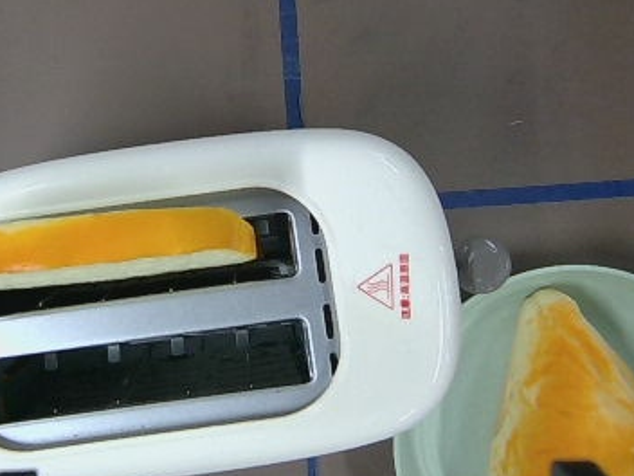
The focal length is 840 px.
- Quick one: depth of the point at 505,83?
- It's 19.3in away.
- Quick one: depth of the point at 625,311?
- It's 19.8in away.
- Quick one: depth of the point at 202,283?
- It's 13.1in away.
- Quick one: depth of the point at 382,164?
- It's 12.8in away.
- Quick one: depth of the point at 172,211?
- It's 10.0in away.
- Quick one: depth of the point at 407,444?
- It's 19.5in away.
